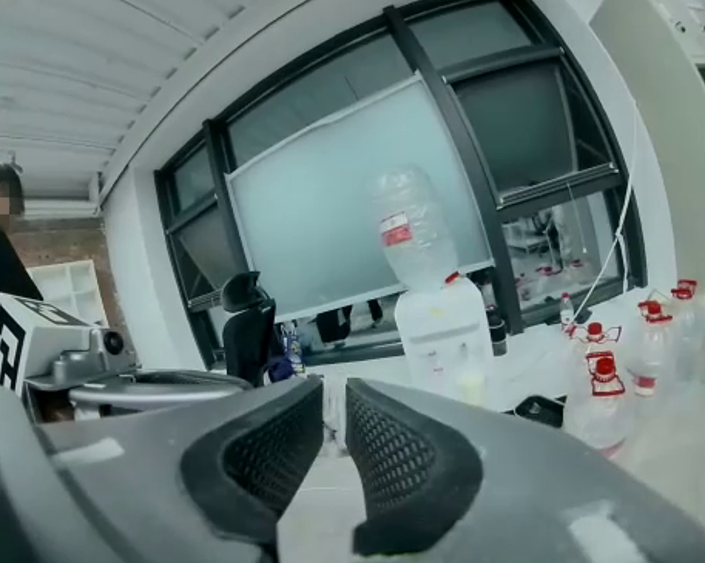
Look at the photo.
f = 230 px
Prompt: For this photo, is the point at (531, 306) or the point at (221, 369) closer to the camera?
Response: the point at (531, 306)

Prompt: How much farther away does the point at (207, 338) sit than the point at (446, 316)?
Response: 139cm

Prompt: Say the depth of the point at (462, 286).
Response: 78cm

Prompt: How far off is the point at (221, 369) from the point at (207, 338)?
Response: 36cm

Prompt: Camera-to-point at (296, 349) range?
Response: 161cm

